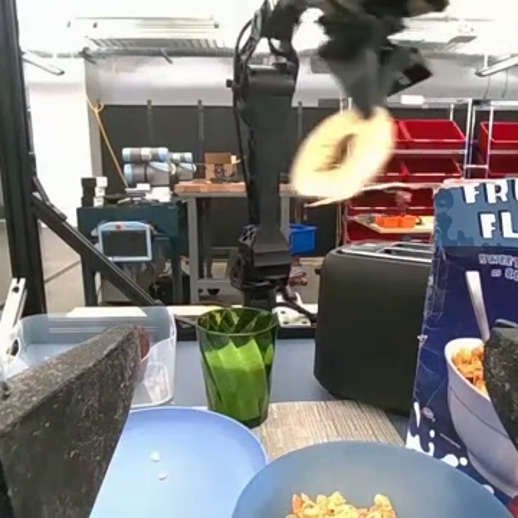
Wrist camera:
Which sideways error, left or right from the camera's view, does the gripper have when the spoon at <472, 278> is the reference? left
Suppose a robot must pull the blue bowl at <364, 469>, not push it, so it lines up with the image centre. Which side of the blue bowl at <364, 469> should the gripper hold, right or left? left
